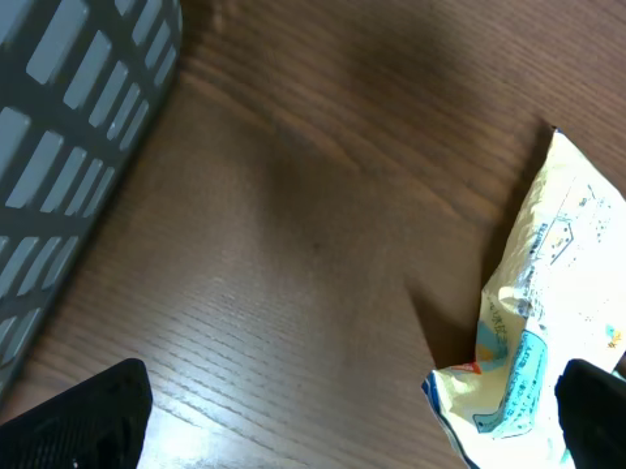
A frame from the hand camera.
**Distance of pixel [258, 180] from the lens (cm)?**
26.8cm.

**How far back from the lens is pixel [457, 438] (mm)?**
211mm.

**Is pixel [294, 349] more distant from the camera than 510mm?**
Nope.

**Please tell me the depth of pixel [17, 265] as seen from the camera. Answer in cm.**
16.5cm.

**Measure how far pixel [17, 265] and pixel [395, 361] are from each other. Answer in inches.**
8.1in.

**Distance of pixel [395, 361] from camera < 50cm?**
Yep.

